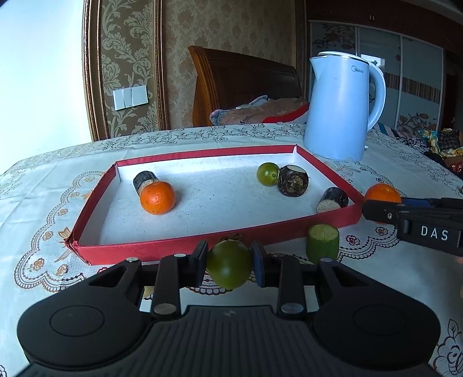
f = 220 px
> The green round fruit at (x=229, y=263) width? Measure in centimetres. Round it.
About 3 centimetres.
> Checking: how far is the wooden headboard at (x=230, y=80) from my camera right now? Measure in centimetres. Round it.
128 centimetres, roughly.
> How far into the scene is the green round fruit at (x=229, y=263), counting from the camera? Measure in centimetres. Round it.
Roughly 13 centimetres from the viewpoint.
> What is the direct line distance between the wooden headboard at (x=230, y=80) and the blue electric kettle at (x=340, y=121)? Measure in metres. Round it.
Straight line: 1.09 metres.
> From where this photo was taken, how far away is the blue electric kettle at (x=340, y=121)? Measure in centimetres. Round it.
About 39 centimetres from the camera.
